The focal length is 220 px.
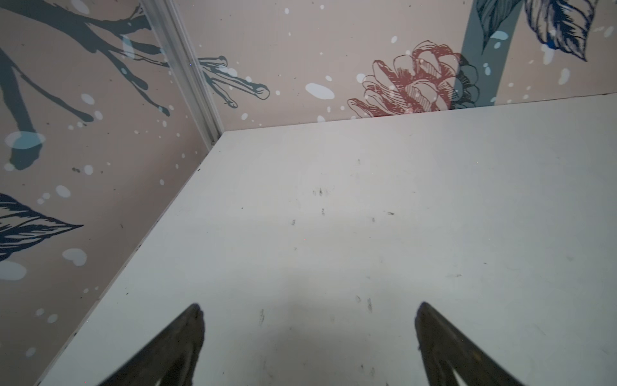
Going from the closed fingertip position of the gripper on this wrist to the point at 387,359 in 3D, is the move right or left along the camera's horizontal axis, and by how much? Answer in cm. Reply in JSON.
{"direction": "right", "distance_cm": 6.2}

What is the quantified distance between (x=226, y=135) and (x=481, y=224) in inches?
18.82

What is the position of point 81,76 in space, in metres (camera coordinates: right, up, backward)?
(-0.298, 0.138, -0.285)

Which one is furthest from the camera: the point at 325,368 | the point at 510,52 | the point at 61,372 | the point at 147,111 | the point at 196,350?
the point at 510,52

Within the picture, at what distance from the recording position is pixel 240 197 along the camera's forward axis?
1.078 feet

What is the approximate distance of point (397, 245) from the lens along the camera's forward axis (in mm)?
234

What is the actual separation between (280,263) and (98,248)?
26.4 cm

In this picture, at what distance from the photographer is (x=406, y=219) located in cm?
25.7

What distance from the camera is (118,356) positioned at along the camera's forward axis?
192 millimetres

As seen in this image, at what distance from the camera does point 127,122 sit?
0.345m

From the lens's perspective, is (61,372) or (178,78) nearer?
(61,372)

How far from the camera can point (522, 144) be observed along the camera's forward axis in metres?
0.327

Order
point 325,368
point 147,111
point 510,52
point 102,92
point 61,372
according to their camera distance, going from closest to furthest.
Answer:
point 325,368 → point 61,372 → point 102,92 → point 147,111 → point 510,52

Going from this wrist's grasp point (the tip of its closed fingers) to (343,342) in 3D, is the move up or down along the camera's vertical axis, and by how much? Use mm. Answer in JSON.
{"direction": "down", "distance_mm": 67}

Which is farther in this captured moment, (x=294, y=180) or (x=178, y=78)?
(x=178, y=78)

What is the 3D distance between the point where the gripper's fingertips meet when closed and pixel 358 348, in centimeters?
11.2

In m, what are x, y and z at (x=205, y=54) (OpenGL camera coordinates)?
(-0.213, 0.263, -0.453)

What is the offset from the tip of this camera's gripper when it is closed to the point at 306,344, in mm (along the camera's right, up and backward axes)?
(0, -70, -85)

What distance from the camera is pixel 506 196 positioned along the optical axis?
0.262m

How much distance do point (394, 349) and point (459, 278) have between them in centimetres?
8.9

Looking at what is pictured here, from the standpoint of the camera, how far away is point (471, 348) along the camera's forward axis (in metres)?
0.067

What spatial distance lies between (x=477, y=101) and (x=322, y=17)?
1.191ft

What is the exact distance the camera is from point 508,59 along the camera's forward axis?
0.419 meters

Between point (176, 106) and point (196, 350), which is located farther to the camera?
point (176, 106)

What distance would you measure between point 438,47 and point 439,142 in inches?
7.62

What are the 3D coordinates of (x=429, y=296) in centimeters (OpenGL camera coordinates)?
(11.0, -9.0, -19.3)

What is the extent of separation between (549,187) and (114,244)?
586mm
